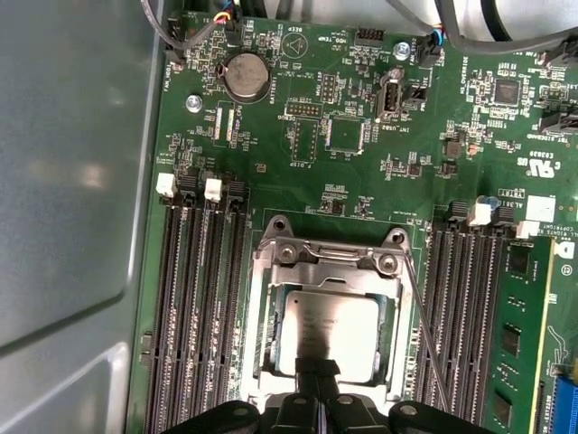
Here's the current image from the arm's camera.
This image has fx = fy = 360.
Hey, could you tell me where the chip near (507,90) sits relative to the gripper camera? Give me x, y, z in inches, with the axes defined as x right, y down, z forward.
(4.1, -2.4, 6.6)

